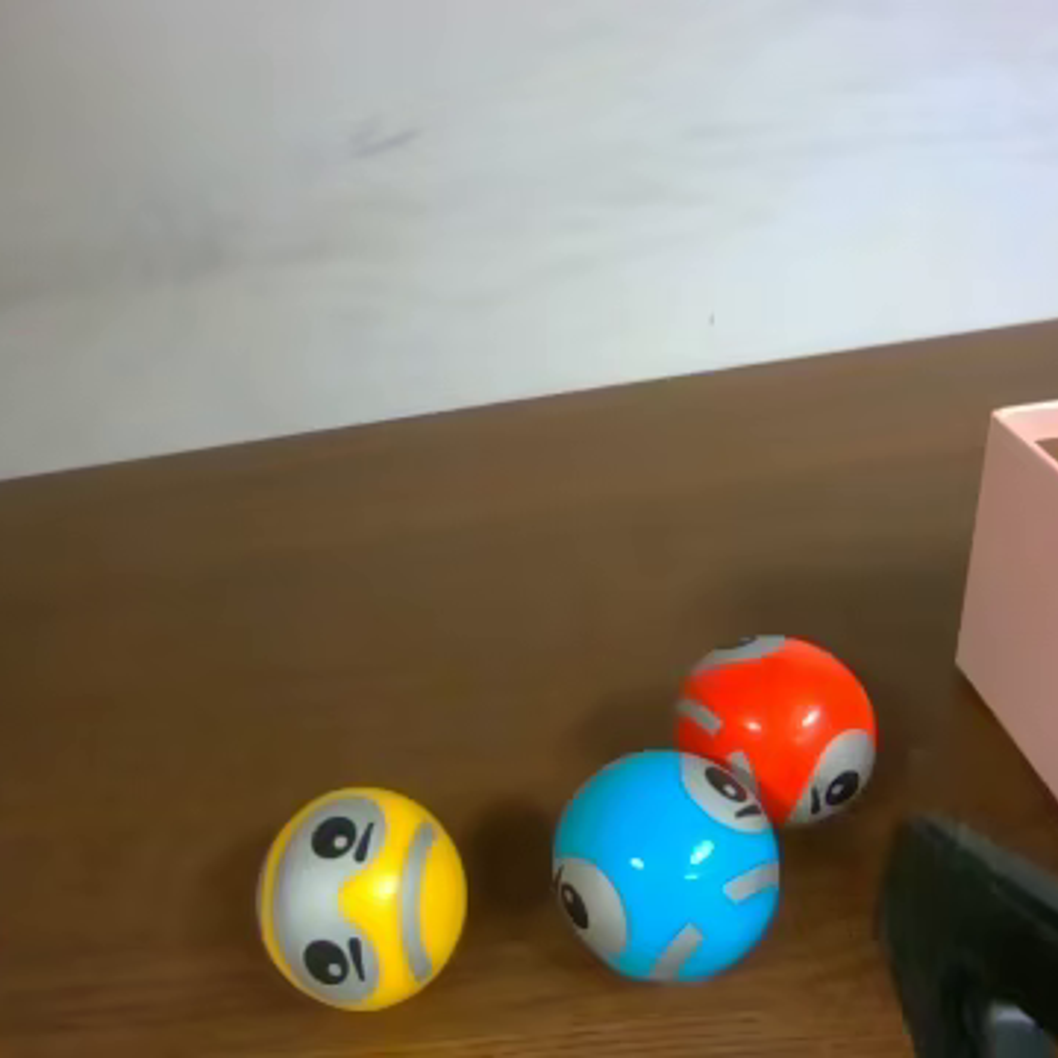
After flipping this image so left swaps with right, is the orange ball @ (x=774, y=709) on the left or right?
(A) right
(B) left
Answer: (B)
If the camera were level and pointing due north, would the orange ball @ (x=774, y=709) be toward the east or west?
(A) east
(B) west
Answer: (A)
